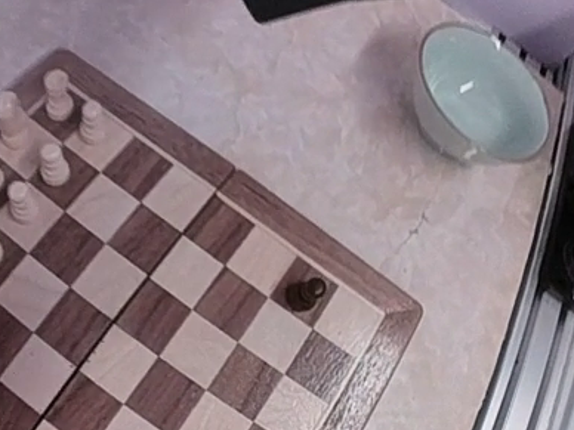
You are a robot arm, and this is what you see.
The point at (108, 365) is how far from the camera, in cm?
24.3 centimetres.
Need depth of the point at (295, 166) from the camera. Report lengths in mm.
351 millimetres.
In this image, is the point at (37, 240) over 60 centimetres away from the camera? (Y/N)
N.
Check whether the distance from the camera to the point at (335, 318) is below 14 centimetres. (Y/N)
N.
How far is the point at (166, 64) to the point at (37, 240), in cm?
16.1 centimetres.
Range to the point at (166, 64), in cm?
35.3 centimetres.
